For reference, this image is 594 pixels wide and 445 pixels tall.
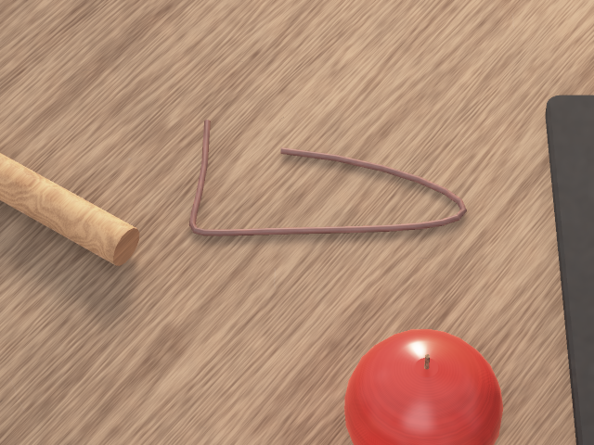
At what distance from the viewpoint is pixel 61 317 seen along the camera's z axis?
98.9cm

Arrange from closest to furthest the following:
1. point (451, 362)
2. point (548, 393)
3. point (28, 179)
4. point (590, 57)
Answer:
point (451, 362), point (548, 393), point (28, 179), point (590, 57)

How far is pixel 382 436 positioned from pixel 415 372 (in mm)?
36

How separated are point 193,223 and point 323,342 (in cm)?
11.4

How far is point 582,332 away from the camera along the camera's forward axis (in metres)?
0.963

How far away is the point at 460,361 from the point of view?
87.8 centimetres

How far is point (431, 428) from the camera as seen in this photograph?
86.2 centimetres

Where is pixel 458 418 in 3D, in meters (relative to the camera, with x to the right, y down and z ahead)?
(0.081, 0.099, 0.864)

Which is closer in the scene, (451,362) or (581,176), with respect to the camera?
(451,362)

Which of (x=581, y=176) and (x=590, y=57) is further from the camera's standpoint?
(x=590, y=57)

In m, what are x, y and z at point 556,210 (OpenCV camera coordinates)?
(0.154, -0.007, 1.020)

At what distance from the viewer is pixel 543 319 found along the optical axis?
3.226 ft

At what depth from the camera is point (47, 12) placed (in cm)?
114.5

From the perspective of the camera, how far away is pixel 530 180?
1.048m

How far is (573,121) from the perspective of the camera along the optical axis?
1061 millimetres

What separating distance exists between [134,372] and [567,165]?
291 mm

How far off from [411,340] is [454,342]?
22 mm

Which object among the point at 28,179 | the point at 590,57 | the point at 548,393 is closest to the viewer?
the point at 548,393

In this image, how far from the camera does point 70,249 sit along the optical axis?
3.345ft

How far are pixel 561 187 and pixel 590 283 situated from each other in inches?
2.83

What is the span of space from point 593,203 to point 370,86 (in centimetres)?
16.9

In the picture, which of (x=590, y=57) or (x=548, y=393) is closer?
(x=548, y=393)

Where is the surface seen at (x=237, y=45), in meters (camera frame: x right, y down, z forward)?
(-0.039, -0.115, 1.123)
